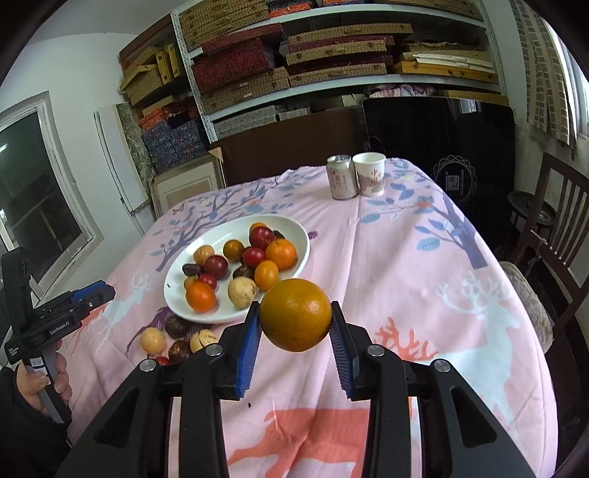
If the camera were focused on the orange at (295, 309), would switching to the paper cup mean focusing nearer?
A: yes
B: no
B
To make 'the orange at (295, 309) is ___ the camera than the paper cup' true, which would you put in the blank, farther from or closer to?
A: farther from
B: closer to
B
